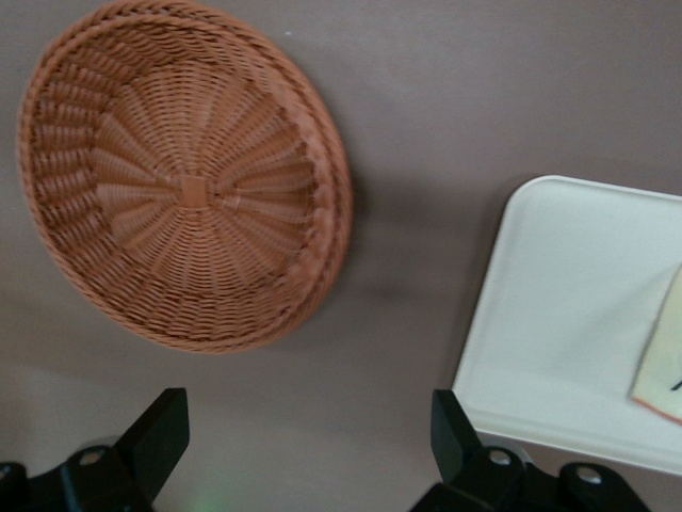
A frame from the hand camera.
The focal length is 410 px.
Question: What is the true 3D distance from point x=191, y=469 to point x=33, y=483? A rough figure will do.
Answer: 489 mm

Question: What is the true 3D distance from point x=104, y=47 to point x=466, y=334? A rough figure will do.
Answer: 397 mm

Question: What is the true 3D distance from point x=268, y=188 to point x=553, y=416? A rough figure will do.
Answer: 363 mm

Question: How far away does point x=163, y=242 sit from the point where this was shot? A rough figure will do.
Answer: 405 mm

Question: Point x=104, y=47 vs point x=553, y=416, which is nearer the lens?
Answer: point x=104, y=47

